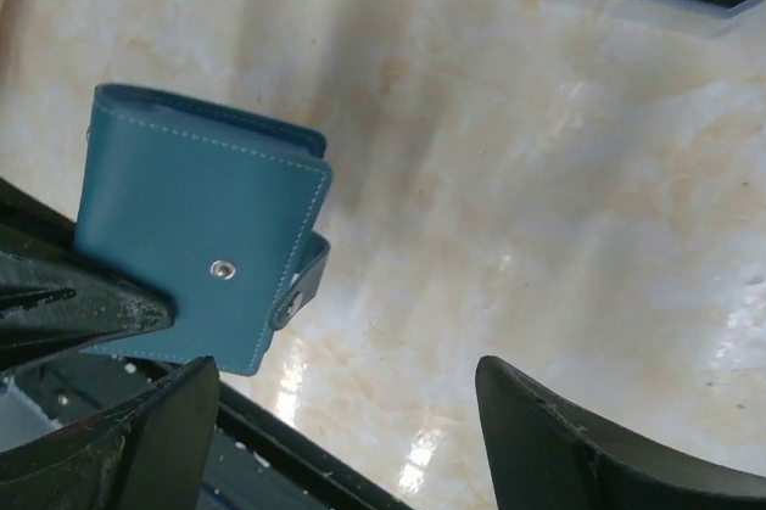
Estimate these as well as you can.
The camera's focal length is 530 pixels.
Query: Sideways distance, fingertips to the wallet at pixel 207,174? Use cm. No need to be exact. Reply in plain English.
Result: I need to move sideways to line up with the wallet at pixel 207,174, and the move is 5 centimeters left.
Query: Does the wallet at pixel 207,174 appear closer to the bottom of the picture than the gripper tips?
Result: No.
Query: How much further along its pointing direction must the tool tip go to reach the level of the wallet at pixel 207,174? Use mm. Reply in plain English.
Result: Depth-wise, along the approach, the wallet at pixel 207,174 lies in front of the fingers by 59 millimeters.
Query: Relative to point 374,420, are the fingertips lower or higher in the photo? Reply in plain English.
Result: In the photo, the fingertips appear higher than point 374,420.
